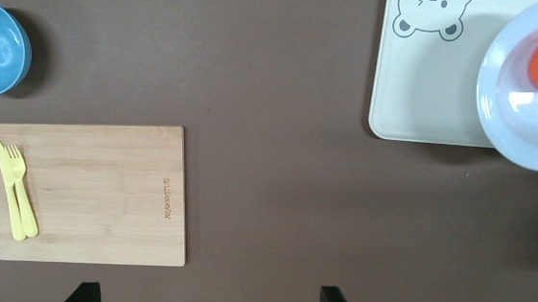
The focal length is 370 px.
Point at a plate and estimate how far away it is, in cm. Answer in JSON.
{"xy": [506, 95], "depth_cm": 56.5}
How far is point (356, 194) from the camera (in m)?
0.612
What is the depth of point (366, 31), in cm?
55.7
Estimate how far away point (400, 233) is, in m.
0.624
